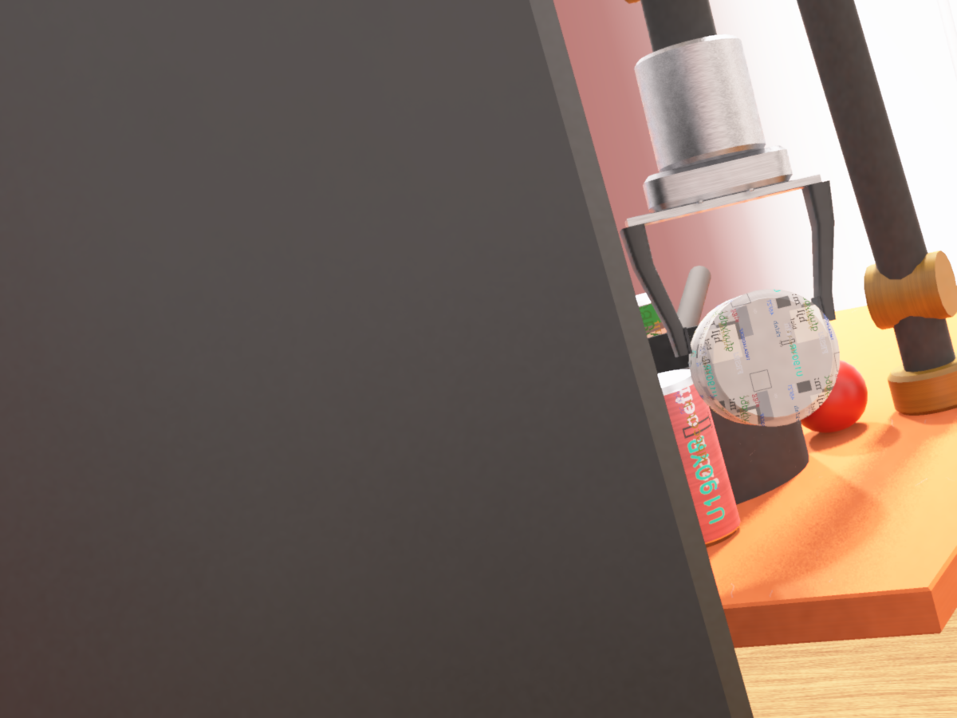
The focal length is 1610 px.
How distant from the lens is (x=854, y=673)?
328.8 cm

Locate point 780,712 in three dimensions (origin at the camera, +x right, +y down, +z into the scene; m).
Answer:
(0.601, 0.705, 3.204)

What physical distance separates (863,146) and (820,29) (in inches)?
3.97

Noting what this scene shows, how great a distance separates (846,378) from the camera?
4.444 feet

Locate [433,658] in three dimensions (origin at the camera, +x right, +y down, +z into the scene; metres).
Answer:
(-0.021, 0.143, 0.767)

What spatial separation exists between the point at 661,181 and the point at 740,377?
14.0 cm

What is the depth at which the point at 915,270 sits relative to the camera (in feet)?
4.374

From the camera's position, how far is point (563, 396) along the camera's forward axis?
0.691 m

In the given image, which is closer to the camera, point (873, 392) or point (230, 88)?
point (230, 88)

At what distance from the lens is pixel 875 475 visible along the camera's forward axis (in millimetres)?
1216

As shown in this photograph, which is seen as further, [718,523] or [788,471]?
[788,471]

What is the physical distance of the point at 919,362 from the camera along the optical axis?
135.1cm

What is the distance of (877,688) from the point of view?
318.5cm

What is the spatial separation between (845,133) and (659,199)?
32.7 cm

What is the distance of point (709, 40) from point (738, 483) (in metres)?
0.371

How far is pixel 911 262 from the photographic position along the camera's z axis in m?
1.333

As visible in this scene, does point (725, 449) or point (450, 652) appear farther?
point (725, 449)
